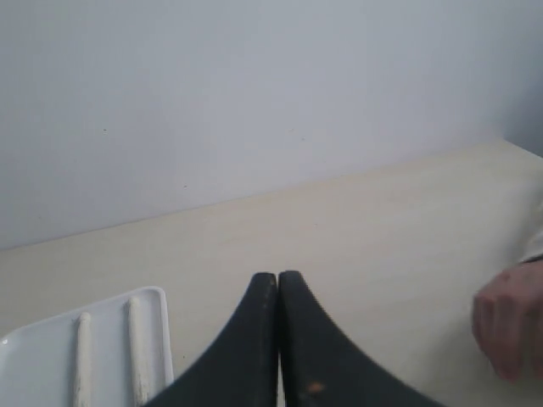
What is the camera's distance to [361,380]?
2.63 inches

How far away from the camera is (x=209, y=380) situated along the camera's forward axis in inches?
2.69

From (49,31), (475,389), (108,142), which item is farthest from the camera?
(108,142)

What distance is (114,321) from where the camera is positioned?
1.517ft

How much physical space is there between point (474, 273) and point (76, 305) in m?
0.455

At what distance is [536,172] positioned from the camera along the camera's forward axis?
60.1 centimetres

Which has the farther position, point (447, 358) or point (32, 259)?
point (32, 259)

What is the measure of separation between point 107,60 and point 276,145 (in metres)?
0.277

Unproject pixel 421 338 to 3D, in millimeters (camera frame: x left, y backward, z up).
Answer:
(-131, -367, -133)

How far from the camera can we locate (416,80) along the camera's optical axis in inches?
26.03

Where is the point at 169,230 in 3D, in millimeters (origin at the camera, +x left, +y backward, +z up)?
(157, -652, -68)

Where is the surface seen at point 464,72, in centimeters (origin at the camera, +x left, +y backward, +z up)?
(-30.6, -66.5, 18.0)

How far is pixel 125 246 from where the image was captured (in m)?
0.634

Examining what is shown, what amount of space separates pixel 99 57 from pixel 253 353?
1.967ft

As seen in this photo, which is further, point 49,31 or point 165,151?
point 165,151

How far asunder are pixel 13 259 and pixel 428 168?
0.676 metres

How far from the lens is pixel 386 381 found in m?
0.066

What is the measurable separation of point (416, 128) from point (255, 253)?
1.168ft

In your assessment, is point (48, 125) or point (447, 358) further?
point (48, 125)

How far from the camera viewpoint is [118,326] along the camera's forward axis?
1.488 feet

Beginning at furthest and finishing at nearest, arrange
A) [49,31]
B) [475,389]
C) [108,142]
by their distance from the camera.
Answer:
1. [108,142]
2. [49,31]
3. [475,389]

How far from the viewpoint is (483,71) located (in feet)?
2.194

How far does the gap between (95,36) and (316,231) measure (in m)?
0.400
